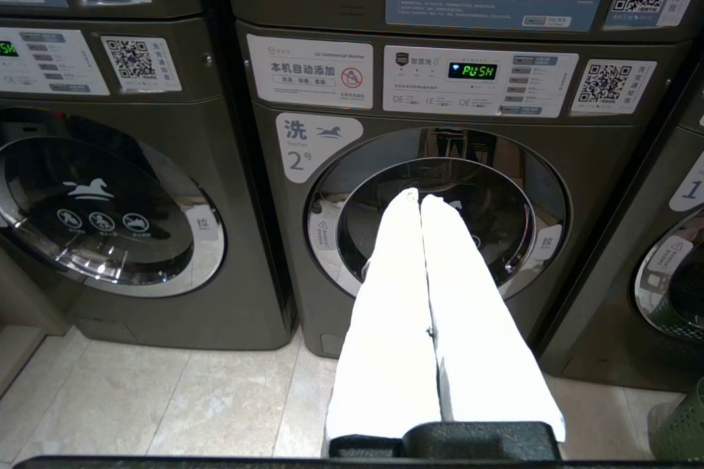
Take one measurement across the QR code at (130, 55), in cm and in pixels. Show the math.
True size ≈ 5.9 cm
Endpoints: (129, 77), (131, 40)
Apparent size = √((131 - 129)² + (77 - 40)²) = 37 px
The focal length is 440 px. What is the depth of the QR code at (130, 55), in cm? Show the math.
Distance from the camera = focal length · true size / apparent size = 440 · 5.9 / 37 = 70.2 cm
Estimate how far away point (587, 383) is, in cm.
128.8
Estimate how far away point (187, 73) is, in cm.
68.4
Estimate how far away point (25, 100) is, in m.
0.717
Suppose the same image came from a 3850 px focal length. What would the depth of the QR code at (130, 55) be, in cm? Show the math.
Distance from the camera = focal length · true size / apparent size = 3850 · 5.9 / 37 = 613.9 cm
